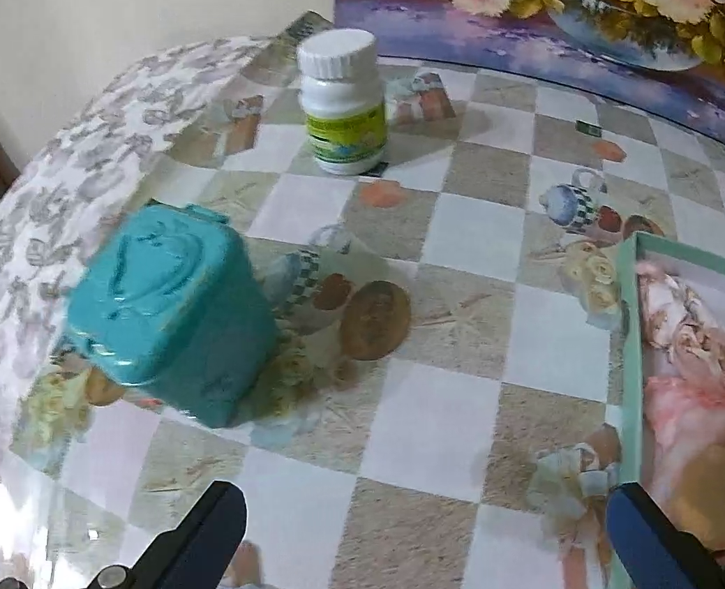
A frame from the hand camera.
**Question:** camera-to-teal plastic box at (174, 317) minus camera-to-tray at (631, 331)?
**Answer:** Just about -1.6 inches.

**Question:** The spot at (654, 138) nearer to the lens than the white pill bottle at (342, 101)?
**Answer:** no

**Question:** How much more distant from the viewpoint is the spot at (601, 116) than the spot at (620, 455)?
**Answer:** The gap is 6.5 inches.

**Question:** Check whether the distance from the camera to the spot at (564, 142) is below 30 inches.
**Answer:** yes

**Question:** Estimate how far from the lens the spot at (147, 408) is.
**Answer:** Depth: 9.0 inches.

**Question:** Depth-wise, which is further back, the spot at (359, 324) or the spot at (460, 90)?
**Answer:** The spot at (460, 90).

